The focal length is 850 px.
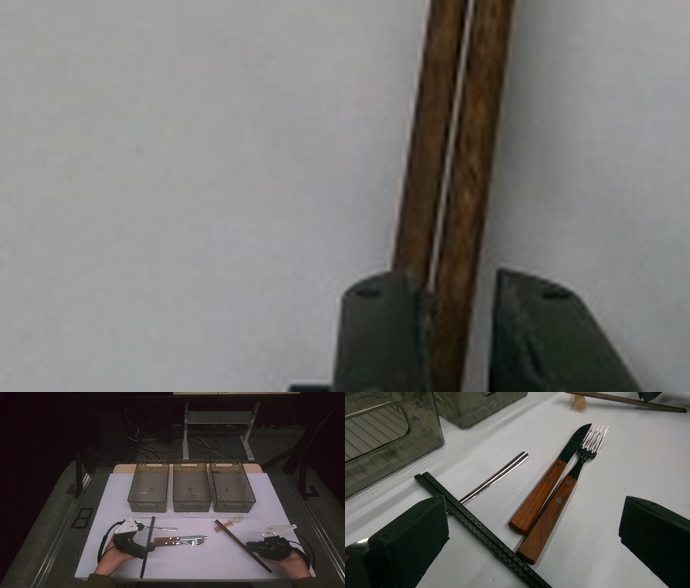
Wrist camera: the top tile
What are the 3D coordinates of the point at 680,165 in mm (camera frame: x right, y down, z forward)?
(55, -5, 138)

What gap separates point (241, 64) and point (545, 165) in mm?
59

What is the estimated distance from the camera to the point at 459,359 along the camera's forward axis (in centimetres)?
10.2

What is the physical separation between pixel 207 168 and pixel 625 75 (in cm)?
7.5

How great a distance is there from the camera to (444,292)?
105 millimetres

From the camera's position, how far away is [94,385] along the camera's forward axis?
0.131 metres

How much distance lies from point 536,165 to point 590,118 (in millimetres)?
13

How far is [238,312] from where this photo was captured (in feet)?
0.441

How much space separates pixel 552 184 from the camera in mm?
139

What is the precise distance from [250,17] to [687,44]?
0.080 metres

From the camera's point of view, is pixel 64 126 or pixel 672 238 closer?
pixel 672 238

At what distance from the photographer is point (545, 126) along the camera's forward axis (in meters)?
0.145

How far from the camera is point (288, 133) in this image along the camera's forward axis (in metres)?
0.151

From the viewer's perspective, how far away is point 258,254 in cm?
13.9

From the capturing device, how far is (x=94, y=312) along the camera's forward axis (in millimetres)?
138

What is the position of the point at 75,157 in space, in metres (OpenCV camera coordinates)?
(-0.048, -0.007, 0.154)

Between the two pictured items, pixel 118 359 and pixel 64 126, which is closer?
pixel 118 359

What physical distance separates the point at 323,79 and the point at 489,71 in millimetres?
48

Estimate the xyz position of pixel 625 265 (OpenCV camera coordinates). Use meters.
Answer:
(0.044, 0.011, 0.130)
